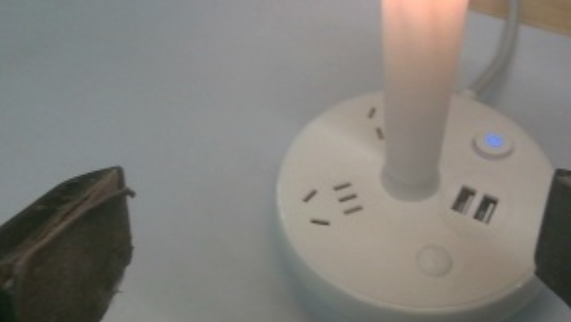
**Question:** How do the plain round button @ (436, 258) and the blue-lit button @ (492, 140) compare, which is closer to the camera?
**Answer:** the plain round button

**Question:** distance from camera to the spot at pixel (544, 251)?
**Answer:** 3.3 inches

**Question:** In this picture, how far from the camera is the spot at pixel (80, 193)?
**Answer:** 3.0 inches

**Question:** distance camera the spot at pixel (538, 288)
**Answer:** 5.9 inches

